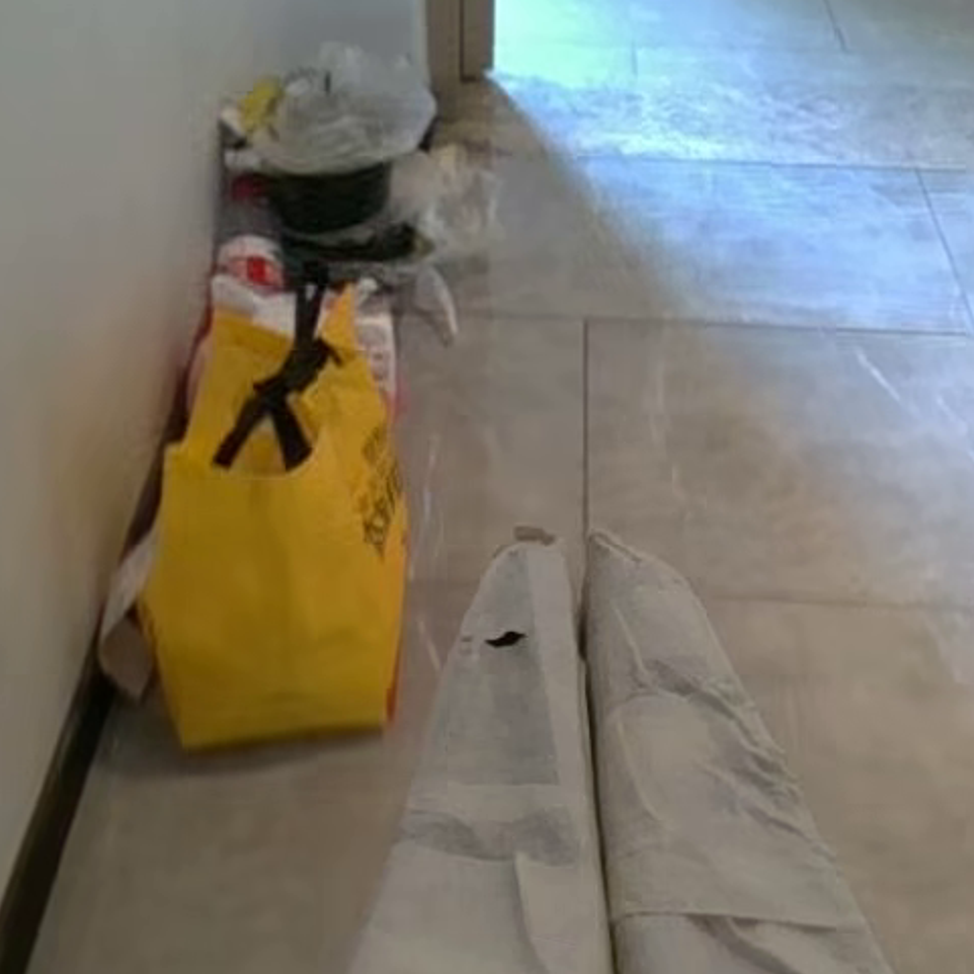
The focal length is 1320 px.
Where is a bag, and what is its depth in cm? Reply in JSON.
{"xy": [272, 598], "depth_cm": 86.5}
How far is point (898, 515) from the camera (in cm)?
118.2
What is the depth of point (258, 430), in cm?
91.1
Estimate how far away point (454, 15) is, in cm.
169.4
